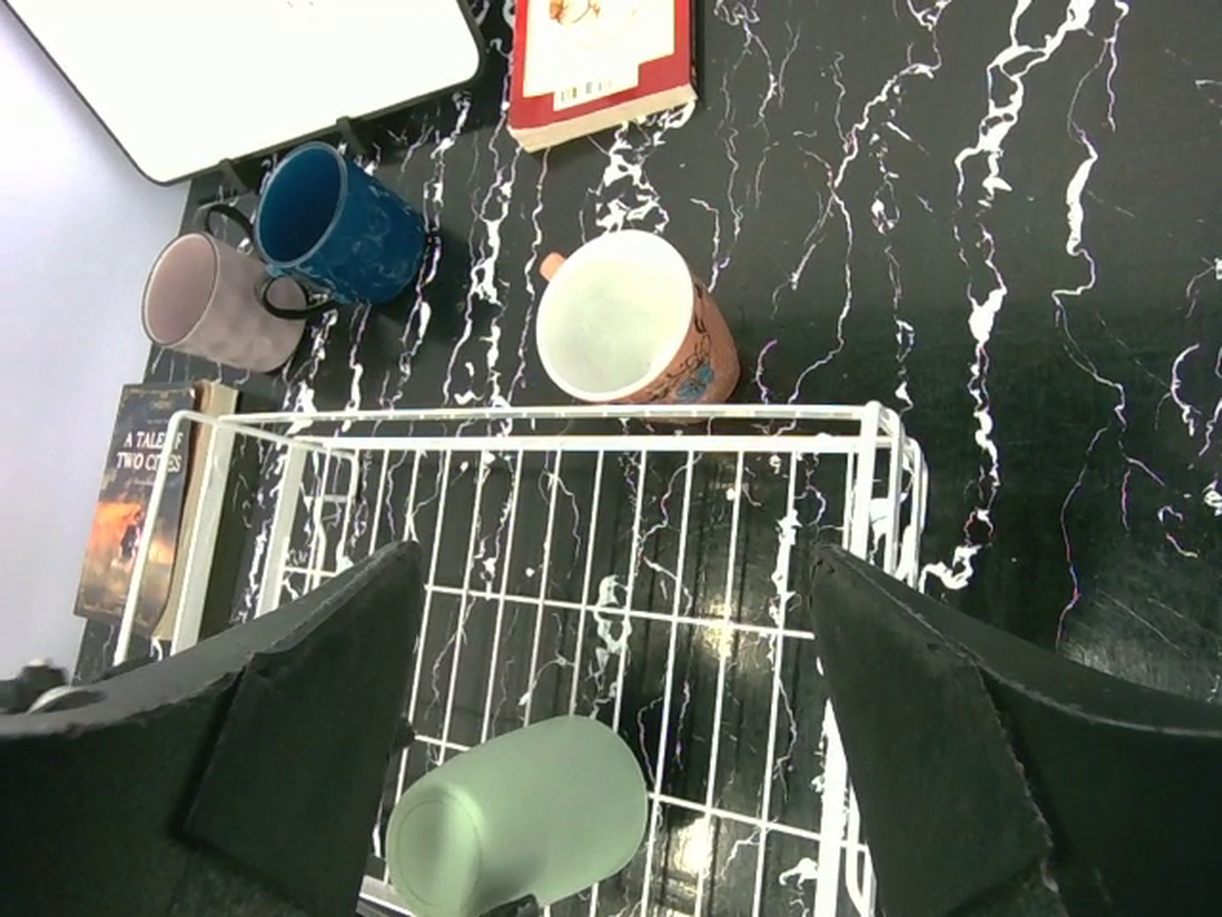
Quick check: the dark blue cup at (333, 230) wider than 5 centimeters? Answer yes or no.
Yes
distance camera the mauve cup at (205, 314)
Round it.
It's about 53 centimeters away.
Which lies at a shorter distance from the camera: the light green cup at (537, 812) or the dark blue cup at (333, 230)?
That's the light green cup.
